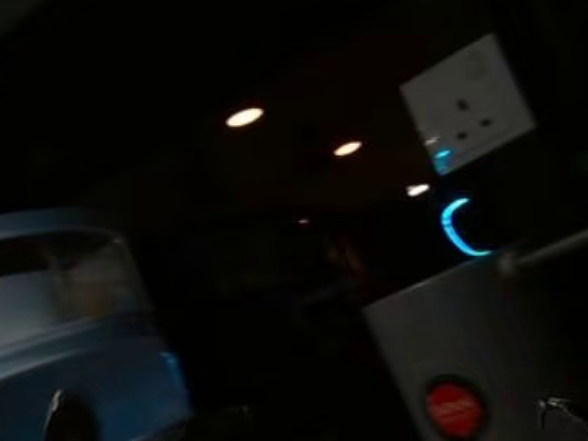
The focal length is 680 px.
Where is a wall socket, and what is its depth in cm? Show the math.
Location: (466, 102)
Edge pixels: (419, 128), (513, 81)
Apparent size = sqrt((513 - 419)**2 + (128 - 81)**2) = 105 px
Actual size ~ 8.8 cm
Distance from the camera = focal length * actual size / apparent size = 680 * 8.8 / 105 = 57.0 cm
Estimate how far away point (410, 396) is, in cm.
46.5
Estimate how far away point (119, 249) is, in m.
0.626
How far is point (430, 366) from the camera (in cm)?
44.4
